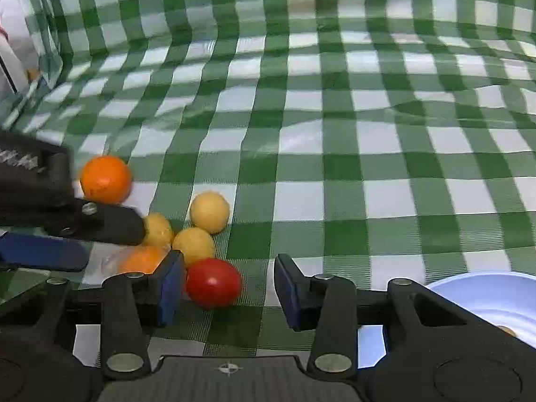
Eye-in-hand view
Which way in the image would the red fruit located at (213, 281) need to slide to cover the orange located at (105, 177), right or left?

left

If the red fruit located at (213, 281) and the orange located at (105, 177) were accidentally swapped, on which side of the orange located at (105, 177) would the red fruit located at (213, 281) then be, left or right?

left

